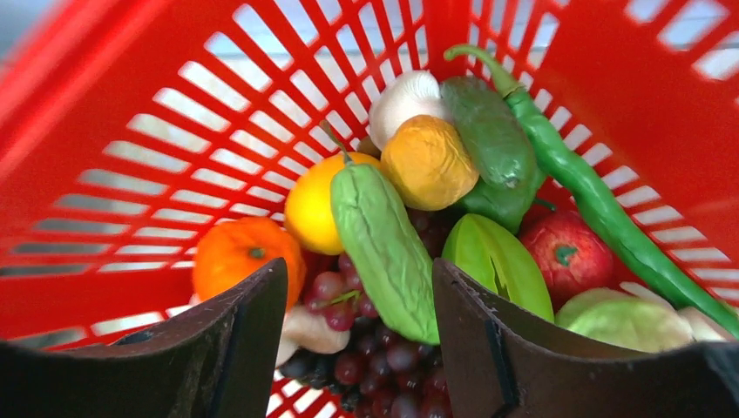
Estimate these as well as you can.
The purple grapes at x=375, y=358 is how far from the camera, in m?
Maybe 0.253 m.
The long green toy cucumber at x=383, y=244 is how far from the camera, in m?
Maybe 0.209 m.
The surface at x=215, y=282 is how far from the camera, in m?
Maybe 0.218 m.
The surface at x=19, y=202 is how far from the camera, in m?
Maybe 0.147 m.
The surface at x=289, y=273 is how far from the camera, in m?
Maybe 0.237 m.
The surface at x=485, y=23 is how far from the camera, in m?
Maybe 0.214 m.
